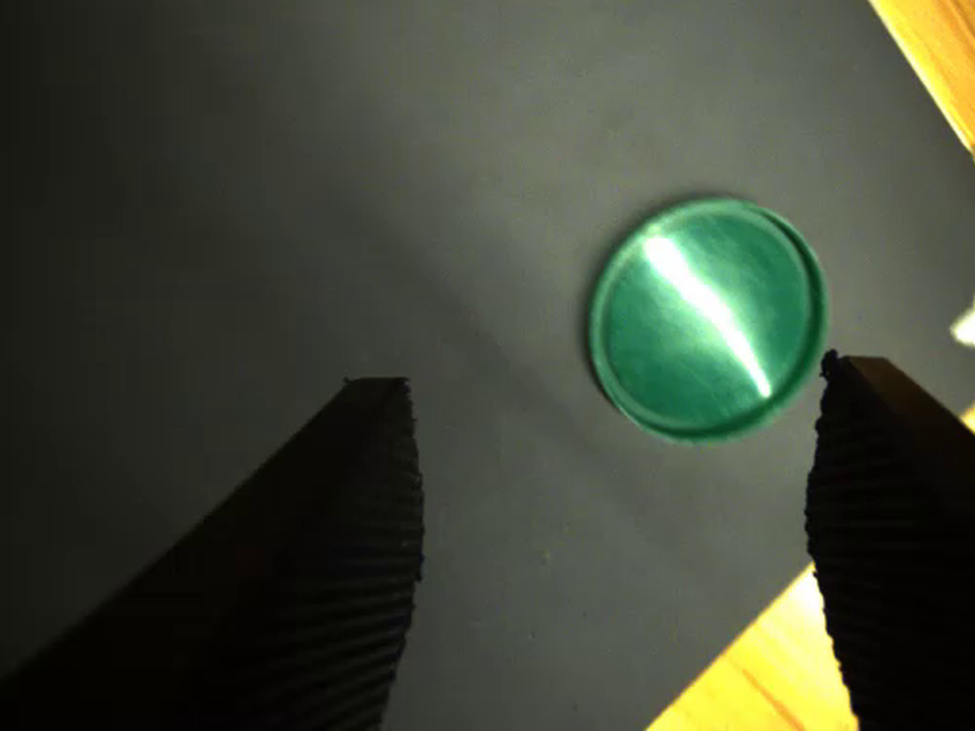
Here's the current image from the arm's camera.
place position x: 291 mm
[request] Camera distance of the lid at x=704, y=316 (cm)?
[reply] around 32.6 cm
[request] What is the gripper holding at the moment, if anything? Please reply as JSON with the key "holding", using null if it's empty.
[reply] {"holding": null}
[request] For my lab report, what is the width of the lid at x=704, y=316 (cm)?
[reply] around 7.0 cm
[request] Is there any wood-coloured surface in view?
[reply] Yes, there are wood-grained surfaces at the right side of the picture.
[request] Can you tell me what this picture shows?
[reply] A round green lid-like disc with a bright streak of reflected light lies on a dark grey surface, with two black ridged gripper fingers in the foreground and wood at the right edges.
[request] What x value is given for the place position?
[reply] The place position's x value is 291 mm.
